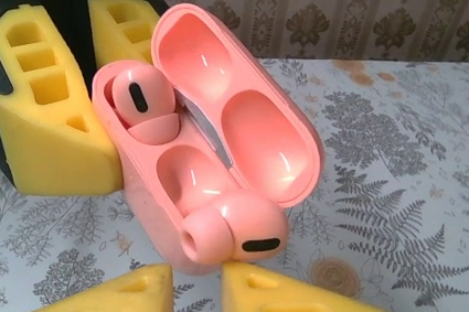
<question>If the coral-pink earbud at (142, 94) and the lid swapped places, on which side of the coral-pink earbud at (142, 94) would the lid then be in the image, left or right?</question>
<answer>left</answer>
<question>Mirror the photo across its vertical centre line. From the coral-pink earbud at (142, 94), which way is the lid now, right or left?</question>
<answer>left</answer>
